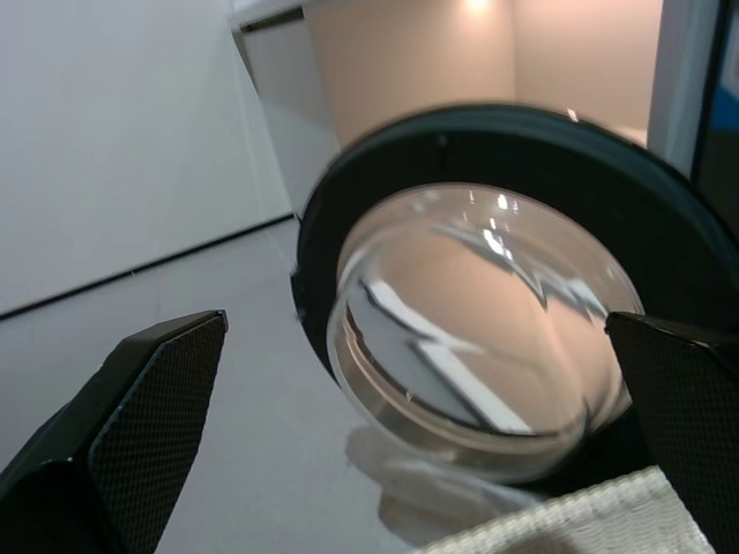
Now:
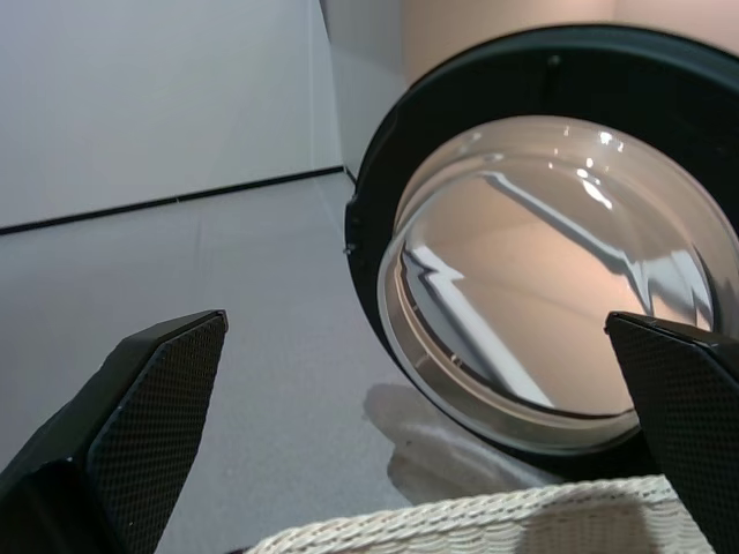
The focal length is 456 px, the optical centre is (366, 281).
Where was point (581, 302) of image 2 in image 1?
[511, 343]
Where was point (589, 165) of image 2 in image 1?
[492, 225]
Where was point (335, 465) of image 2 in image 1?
[326, 519]
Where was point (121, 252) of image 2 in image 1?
[81, 335]
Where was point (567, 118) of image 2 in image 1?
[466, 186]
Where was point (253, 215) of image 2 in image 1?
[211, 275]
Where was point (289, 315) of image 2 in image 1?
[260, 373]
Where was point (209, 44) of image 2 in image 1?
[142, 117]
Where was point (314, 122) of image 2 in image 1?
[257, 175]
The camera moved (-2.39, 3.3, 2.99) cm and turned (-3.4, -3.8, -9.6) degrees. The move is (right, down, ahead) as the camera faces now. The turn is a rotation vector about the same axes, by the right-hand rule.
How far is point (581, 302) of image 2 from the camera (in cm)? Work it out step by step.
In image 1: (511, 343)
Lens distortion: small
Corrected for the turn = (511, 343) rotated by (3.4, 3.8, 9.6) degrees = (533, 343)
Disparity in x = 533 − 581 = -48 px
Pixels from centre = 533 − 366 = 167 px
Depth = (focal length × move right − pixels from centre × move ahead) / disparity = (456 × (-2.39) − 167 × 2.99) / (-48) = (-1089.84 − 499.33) / (-48) = -1589.17 / (-48) = 33.1 cm
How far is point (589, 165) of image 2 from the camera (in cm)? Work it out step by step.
In image 1: (492, 225)
Lens distortion: small
Corrected for the turn = (492, 225) rotated by (3.4, 3.8, 9.6) degrees = (536, 221)
Disparity in y = 221 − 165 = 56 px
Pixels from centre = 221 − 281 = -60 px
Depth = (focal length × move down − pixels from centre × move ahead) / disparity = (456 × 3.3 − (-60) × 2.99) / 56 = (1504.8 − (-179.4)) / 56 = 1684.2 / 56 = 30.1 cm
